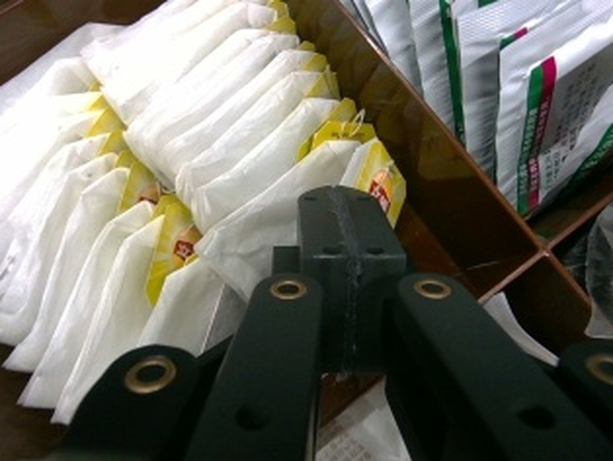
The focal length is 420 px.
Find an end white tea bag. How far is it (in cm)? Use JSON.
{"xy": [43, 389], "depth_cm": 10.4}
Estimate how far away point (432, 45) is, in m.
0.113
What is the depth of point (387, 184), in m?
0.127
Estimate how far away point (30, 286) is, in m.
0.108
